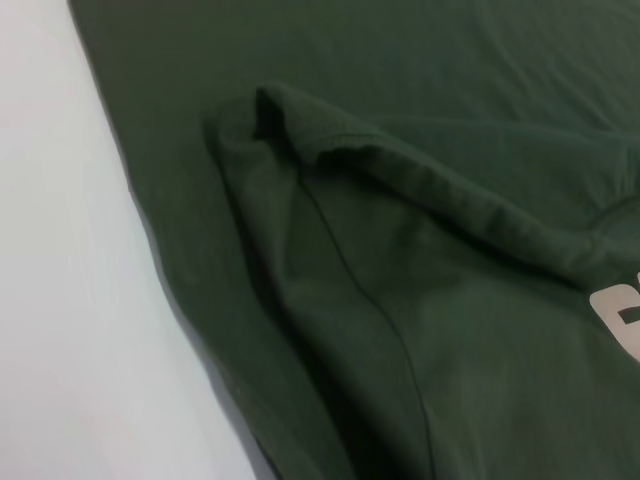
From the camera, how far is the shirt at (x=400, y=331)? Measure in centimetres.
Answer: 23.6 centimetres.
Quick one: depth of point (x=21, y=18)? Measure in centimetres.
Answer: 25.9 centimetres.
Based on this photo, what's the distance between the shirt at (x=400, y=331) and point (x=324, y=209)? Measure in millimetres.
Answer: 62 millimetres.
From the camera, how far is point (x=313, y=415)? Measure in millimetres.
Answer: 211 millimetres.
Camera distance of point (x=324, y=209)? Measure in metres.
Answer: 0.261 metres.
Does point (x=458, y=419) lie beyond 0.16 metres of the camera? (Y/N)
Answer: Y.
